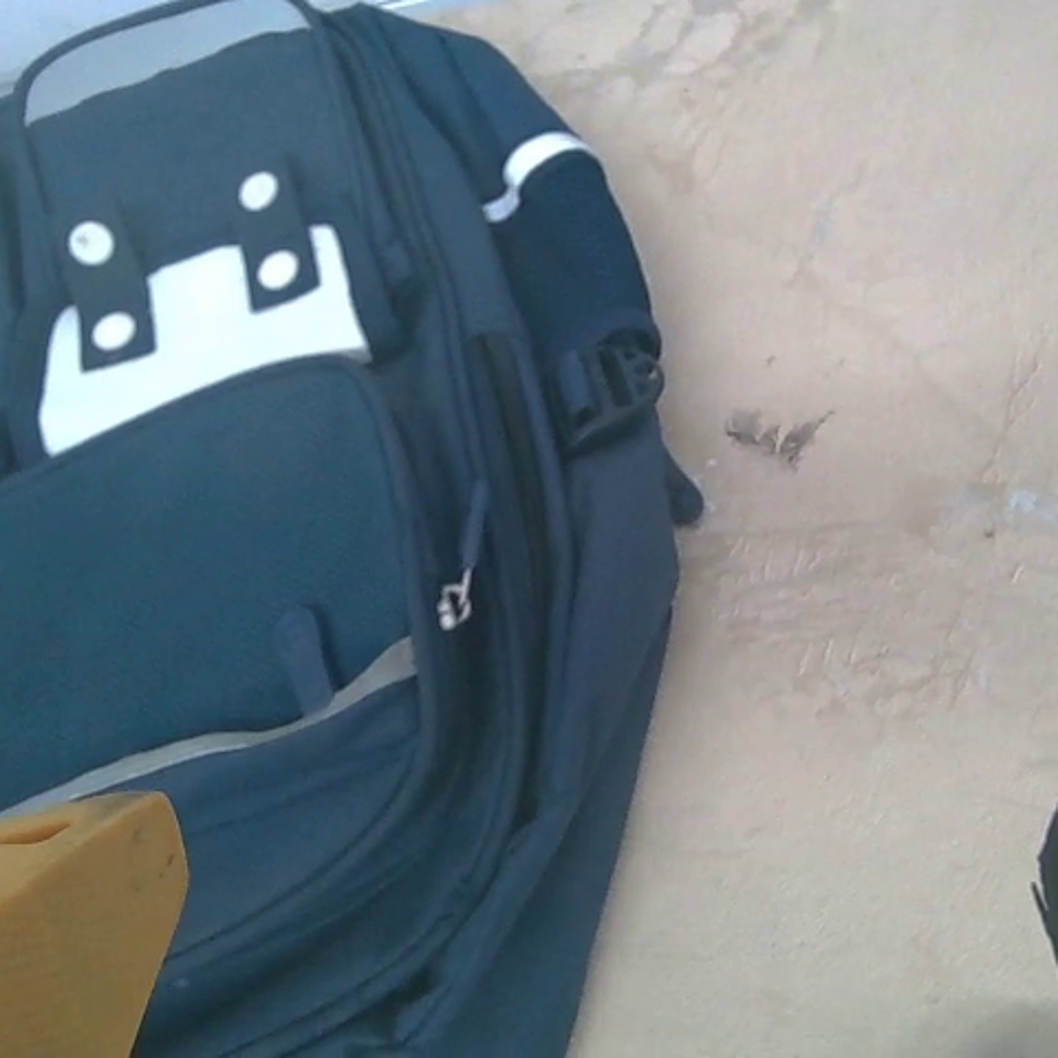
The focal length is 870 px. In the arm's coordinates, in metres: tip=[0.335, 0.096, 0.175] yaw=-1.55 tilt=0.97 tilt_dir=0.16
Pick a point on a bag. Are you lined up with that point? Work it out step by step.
Bag: at (296, 490)
Spot straight below the gripper: (740, 922)
Error right in the picture ≈ -0.106 m
Error up in the picture ≈ 0.103 m
Picture right, in the arm's axes = (cos(yaw), sin(yaw)) = (cos(-1.55), sin(-1.55)) = (0.021, -1.000)
Picture up, in the arm's axes = (-sin(yaw), cos(yaw)) = (1.000, 0.021)
Move = error right × picture right + error up × picture up = -0.106 × (0.021, -1.000) + 0.103 × (1.000, 0.021) = (0.101, 0.108) m
Target = tip + move = (0.335, 0.096) + (0.101, 0.108) = (0.436, 0.204) m
Distance to move = √(0.101² + 0.108²) = 0.148 m
Lined up (within 0.02 m)? 0.148 ≥ 0.02, so no
